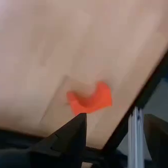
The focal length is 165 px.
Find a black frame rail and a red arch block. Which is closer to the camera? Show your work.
Black frame rail: at (161, 71), depth ≈ 29.9 cm
Red arch block: at (90, 99), depth ≈ 26.9 cm
Compare the depths: 26.9 < 29.9
Answer: red arch block
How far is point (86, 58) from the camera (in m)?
0.241
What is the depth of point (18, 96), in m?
0.230
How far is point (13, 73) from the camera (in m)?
0.214
